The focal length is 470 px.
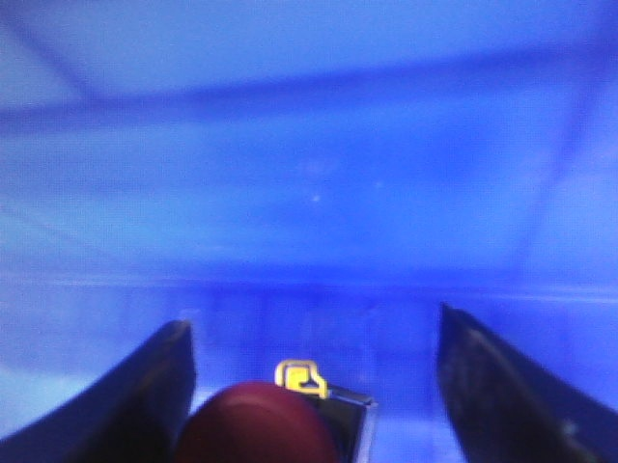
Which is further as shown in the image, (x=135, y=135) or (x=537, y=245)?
(x=537, y=245)

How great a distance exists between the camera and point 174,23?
61 mm

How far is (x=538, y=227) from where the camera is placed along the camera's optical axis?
0.112 meters

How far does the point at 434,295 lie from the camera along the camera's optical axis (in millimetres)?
171

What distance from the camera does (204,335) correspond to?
0.193 meters

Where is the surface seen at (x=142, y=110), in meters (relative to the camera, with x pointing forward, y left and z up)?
(0.080, 0.027, 0.018)

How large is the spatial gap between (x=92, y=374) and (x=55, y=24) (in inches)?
6.89

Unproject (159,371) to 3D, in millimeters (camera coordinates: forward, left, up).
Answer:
(93, 29, -30)

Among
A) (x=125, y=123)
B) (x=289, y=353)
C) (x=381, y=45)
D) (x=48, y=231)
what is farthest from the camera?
(x=289, y=353)

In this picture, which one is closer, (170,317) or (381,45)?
(381,45)

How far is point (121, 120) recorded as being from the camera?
84 millimetres

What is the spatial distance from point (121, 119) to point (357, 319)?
0.396 ft

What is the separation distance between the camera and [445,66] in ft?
0.210

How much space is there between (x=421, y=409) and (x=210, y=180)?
0.111m

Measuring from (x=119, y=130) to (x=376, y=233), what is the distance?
0.223 ft

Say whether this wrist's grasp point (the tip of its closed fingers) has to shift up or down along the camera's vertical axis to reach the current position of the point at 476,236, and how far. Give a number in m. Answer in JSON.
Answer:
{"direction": "up", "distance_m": 0.028}

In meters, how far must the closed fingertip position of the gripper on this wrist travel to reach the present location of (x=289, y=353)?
0.068

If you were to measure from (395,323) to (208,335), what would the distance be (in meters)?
0.075

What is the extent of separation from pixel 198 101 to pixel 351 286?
0.116m

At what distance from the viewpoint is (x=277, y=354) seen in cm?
18.2

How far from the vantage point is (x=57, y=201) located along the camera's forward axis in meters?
0.125

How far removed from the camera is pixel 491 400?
88 mm

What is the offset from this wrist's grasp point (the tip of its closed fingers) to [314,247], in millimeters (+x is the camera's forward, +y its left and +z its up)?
(24, 1, 24)

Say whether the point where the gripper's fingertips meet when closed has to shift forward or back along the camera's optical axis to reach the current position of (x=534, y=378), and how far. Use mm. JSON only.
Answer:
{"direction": "back", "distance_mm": 35}

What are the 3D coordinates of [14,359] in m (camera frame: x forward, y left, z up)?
(0.214, 0.131, -0.062)

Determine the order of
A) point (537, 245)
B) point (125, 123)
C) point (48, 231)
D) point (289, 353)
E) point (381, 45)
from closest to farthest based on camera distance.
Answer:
1. point (381, 45)
2. point (125, 123)
3. point (537, 245)
4. point (48, 231)
5. point (289, 353)

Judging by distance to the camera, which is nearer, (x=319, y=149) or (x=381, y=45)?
(x=381, y=45)
